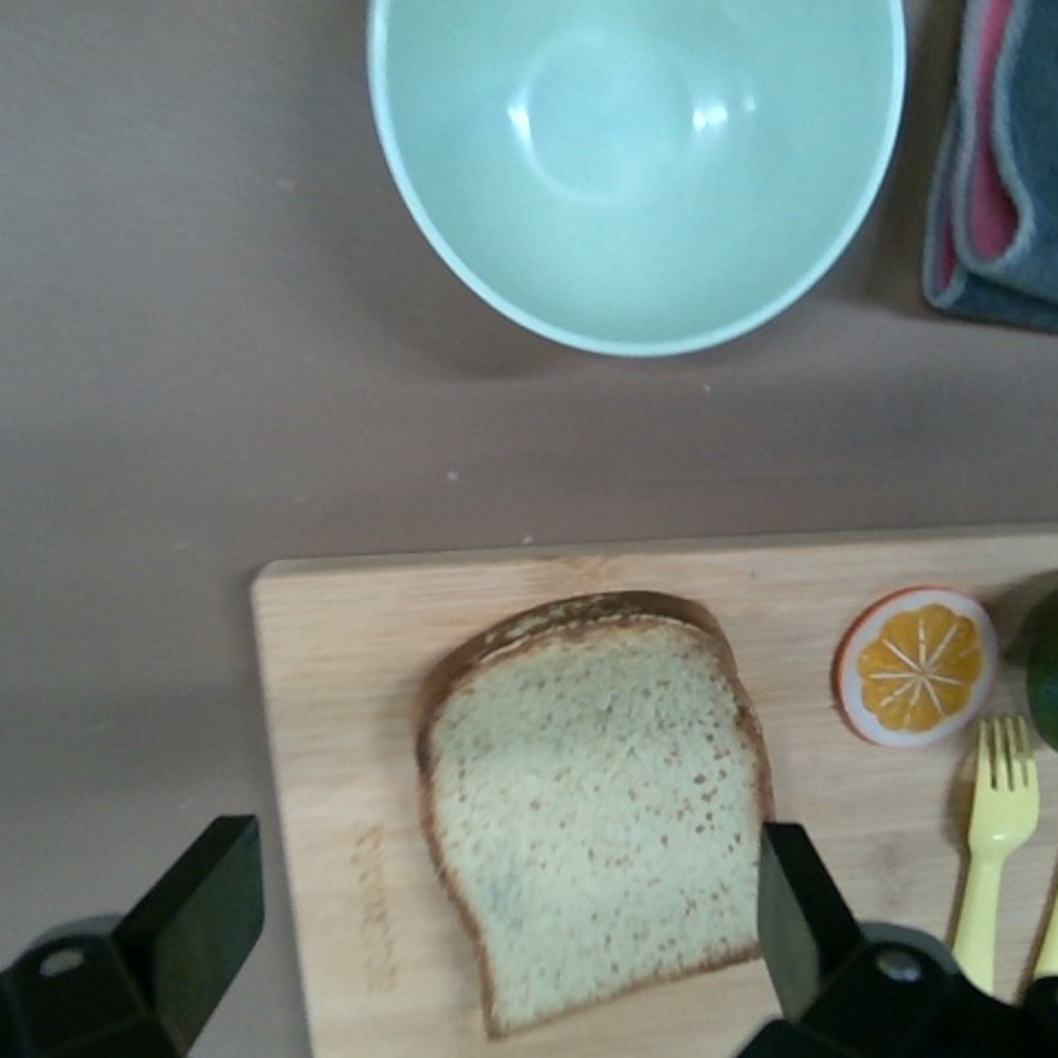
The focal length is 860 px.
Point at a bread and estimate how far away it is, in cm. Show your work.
Position in the image: (596, 770)
Edges: (430, 850), (762, 745)
Apparent size = √((762 - 430)² + (850 - 745)²) = 348 px
Physical size ≈ 11.0 cm
Distance = focal length × physical size / apparent size = 860 × 11.0 / 348 = 27.2 cm
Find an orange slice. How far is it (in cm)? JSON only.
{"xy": [918, 660], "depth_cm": 28.4}
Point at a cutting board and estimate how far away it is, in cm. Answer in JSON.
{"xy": [351, 629], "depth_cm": 25.9}
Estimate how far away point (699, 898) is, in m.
0.29
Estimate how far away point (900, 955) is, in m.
0.10
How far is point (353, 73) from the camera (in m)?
0.23
